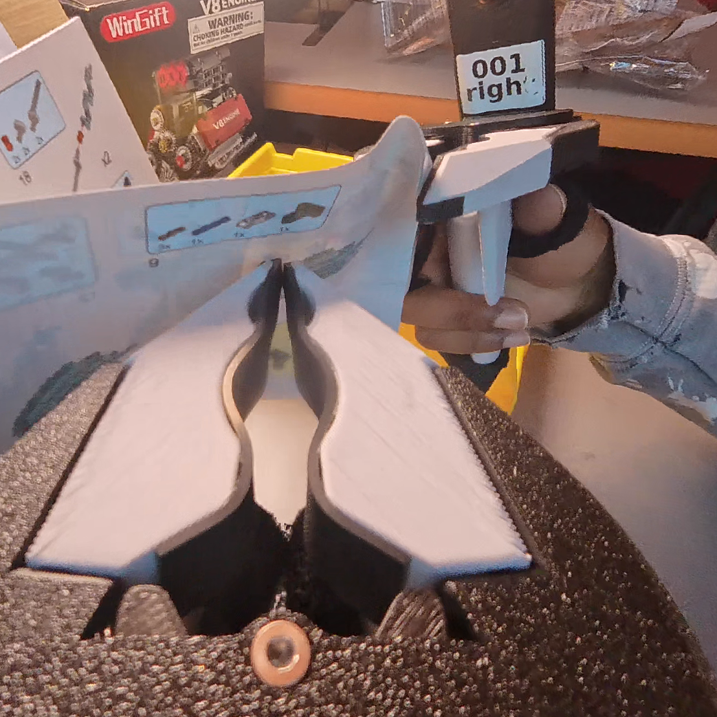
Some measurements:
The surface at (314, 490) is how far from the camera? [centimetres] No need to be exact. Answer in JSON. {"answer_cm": 8}
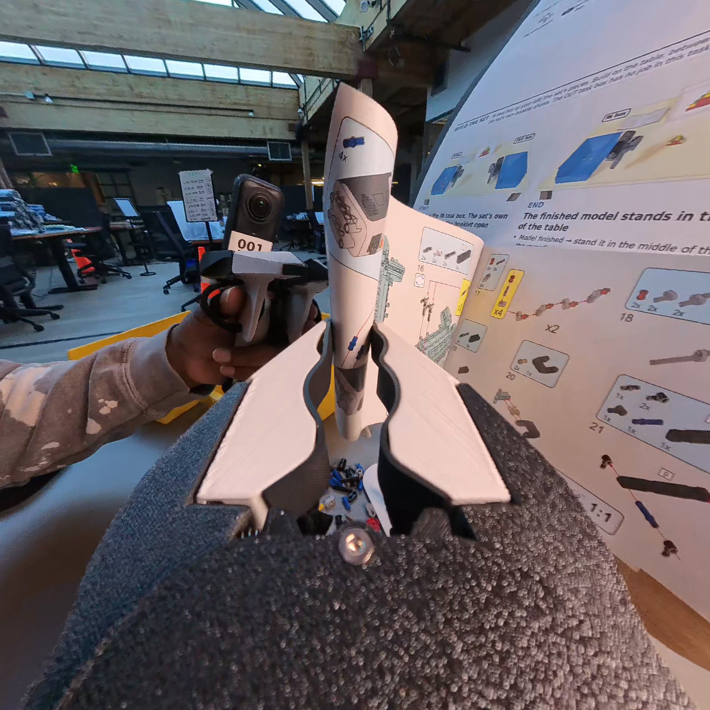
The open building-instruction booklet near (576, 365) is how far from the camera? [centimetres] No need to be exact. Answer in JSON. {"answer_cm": 15}
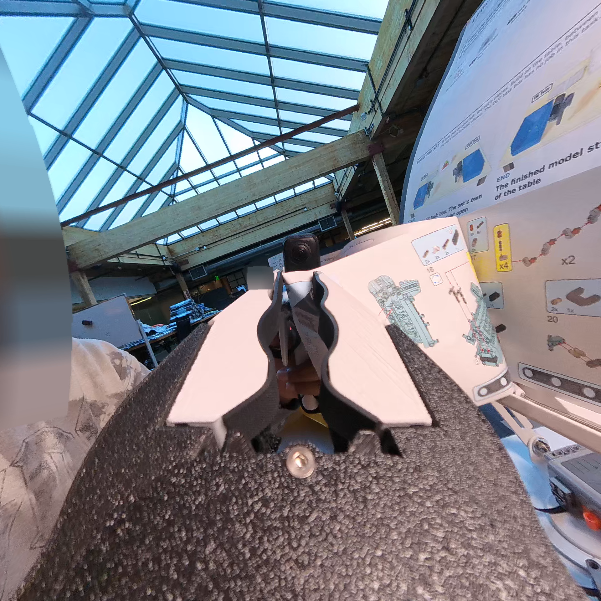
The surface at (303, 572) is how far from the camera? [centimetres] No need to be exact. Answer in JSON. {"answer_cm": 4}
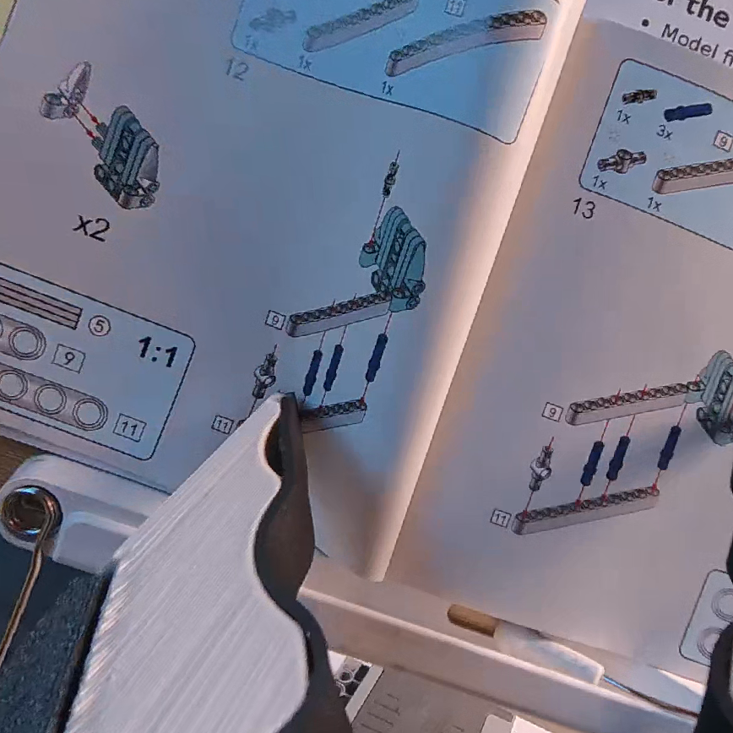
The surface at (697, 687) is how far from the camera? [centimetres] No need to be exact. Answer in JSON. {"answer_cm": 13}
